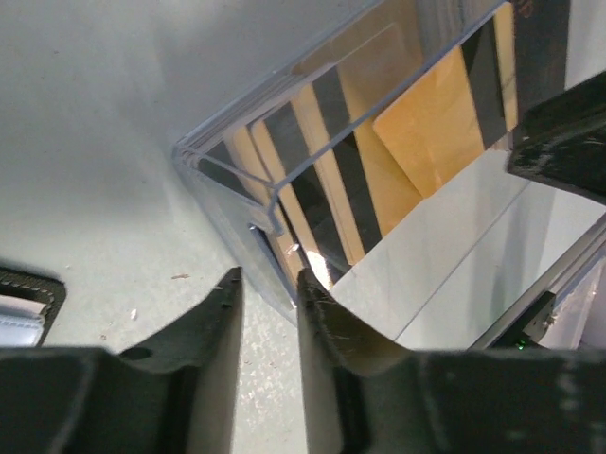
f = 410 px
farther from camera (the spot at pixel 365,316 vs the spot at pixel 450,154) = the spot at pixel 365,316
depth reading for the spot at pixel 70,66 = 113 millimetres
distance from camera to the spot at pixel 71,337 = 139 millimetres
depth of the spot at pixel 561,233 = 468 millimetres
the spot at pixel 550,224 camera depth = 434 millimetres
the spot at pixel 500,259 depth (from camera) = 380 millimetres
